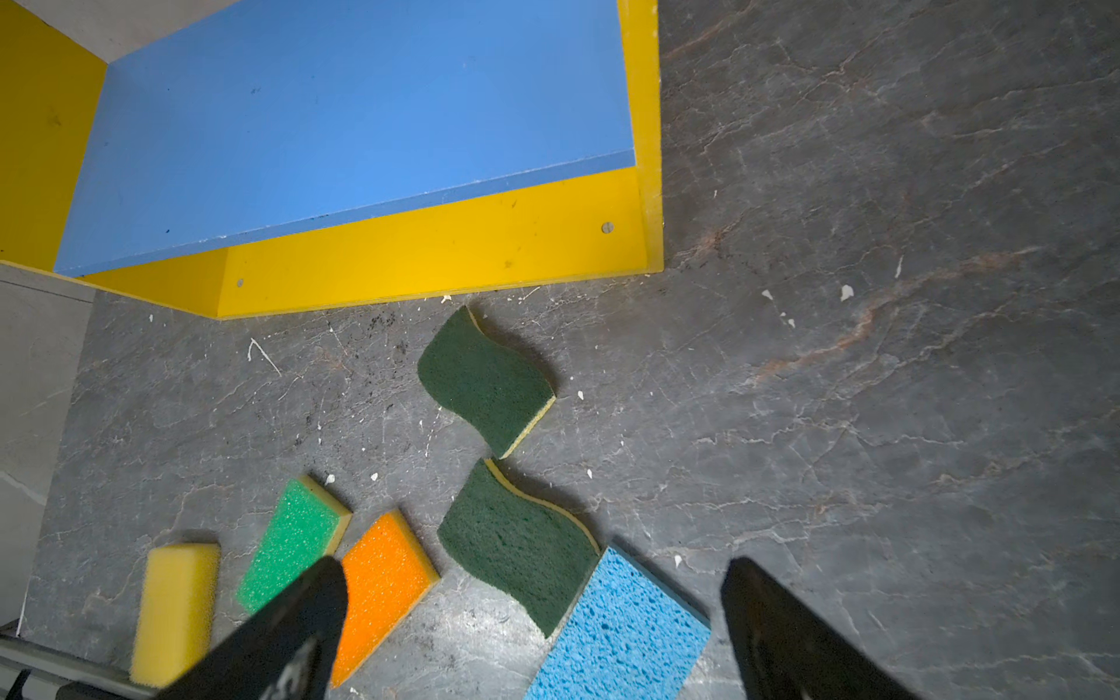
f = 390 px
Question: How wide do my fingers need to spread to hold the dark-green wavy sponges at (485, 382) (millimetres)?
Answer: 68

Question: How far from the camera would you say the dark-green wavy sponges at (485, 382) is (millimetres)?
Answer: 315

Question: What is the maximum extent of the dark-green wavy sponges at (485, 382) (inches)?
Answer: 4.3

